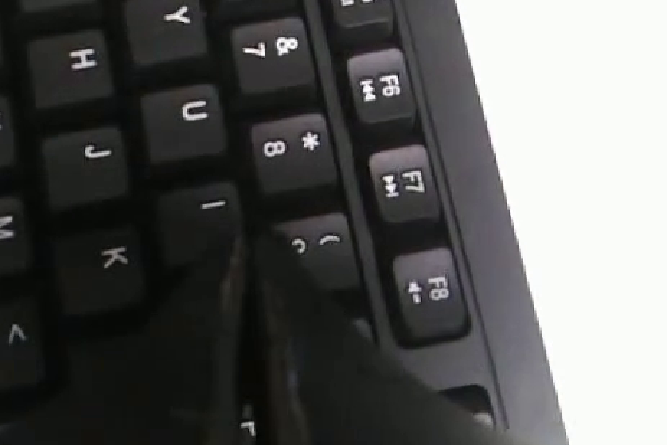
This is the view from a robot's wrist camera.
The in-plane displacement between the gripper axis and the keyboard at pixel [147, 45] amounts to 0.7 inches to the left and 1.6 inches up.
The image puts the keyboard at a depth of 5.3 inches.
